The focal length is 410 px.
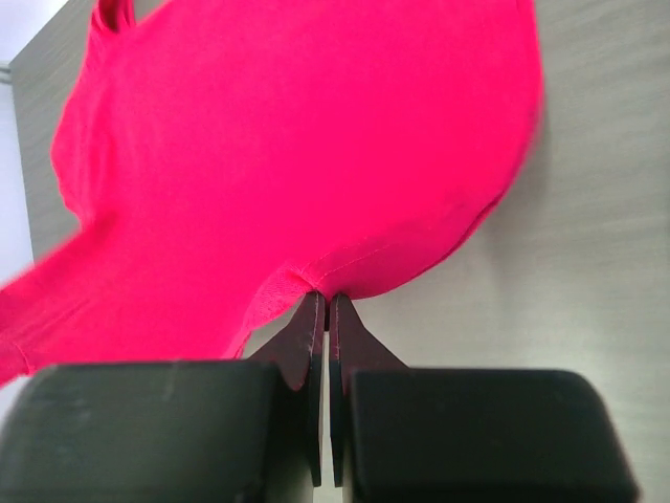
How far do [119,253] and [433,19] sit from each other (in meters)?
0.358

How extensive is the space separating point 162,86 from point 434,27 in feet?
0.889

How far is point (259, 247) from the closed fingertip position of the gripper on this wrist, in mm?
212

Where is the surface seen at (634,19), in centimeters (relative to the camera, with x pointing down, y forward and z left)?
(-12.5, 21.9, -16.1)

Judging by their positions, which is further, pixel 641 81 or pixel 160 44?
pixel 160 44

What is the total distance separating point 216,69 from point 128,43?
145mm

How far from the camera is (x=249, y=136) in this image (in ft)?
1.144

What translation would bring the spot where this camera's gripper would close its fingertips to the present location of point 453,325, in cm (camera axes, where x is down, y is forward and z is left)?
(3.5, 14.1, -8.6)

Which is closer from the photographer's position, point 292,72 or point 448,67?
point 448,67

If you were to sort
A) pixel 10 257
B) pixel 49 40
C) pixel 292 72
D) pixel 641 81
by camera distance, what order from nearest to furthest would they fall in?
pixel 641 81 < pixel 292 72 < pixel 49 40 < pixel 10 257

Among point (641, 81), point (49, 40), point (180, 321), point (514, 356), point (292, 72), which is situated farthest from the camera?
point (49, 40)

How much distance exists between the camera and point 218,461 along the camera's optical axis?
0.098 feet

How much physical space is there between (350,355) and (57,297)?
0.426 m

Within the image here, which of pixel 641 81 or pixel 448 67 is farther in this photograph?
pixel 448 67

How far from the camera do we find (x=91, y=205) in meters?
0.444

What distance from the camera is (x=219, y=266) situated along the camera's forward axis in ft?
1.217

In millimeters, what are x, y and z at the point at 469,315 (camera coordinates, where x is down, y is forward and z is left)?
(45, 283, -92)

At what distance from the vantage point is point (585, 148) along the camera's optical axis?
0.775 feet

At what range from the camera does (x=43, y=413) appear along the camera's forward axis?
0.032m

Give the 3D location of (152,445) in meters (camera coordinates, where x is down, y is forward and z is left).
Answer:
(0.015, 0.031, 0.014)

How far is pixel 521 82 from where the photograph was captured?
9.92 inches

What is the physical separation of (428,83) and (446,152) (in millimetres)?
48

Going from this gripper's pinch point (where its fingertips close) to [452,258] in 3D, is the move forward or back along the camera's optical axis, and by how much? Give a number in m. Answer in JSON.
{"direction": "forward", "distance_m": 0.137}

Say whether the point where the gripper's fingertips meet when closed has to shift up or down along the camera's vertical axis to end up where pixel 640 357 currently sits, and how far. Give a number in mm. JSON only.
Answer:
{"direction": "down", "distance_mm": 42}

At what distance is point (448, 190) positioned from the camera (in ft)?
0.901

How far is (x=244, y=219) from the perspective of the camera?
0.357 metres

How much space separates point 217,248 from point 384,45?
21.9 cm
